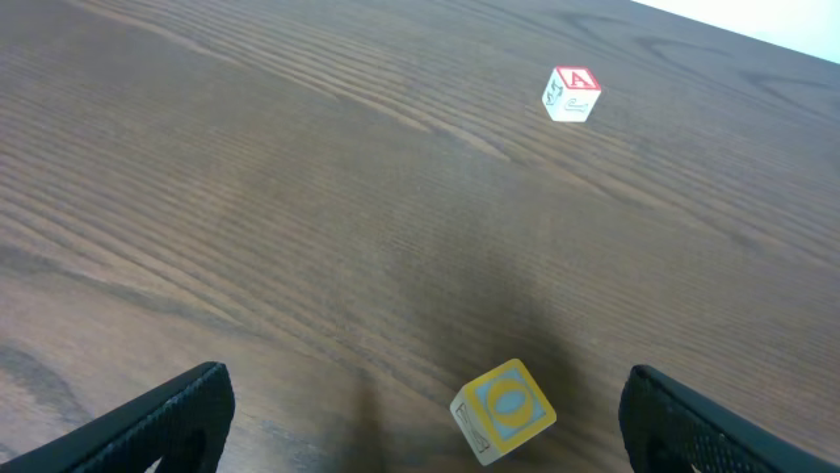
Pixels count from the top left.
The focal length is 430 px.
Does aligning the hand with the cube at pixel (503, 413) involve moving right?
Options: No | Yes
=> Yes
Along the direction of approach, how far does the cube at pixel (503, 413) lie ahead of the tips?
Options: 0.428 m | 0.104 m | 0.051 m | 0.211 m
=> 0.051 m
